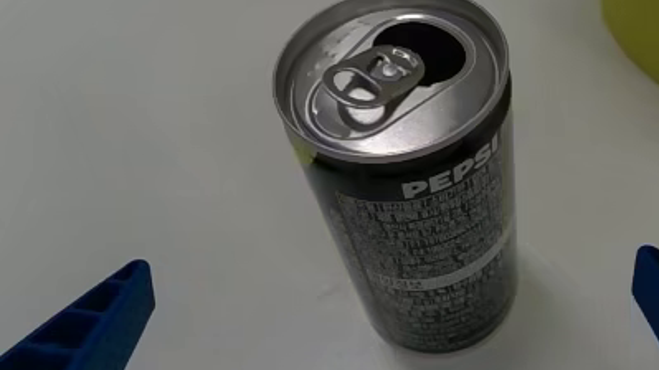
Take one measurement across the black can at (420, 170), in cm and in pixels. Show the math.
Actual size ~ 4.8 cm
Edges: (305, 175), (513, 167)
Apparent size = sqrt((513 - 305)**2 + (175 - 167)**2) = 208 px
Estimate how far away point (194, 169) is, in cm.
26.2
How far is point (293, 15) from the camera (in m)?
0.324
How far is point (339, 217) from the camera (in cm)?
14.8
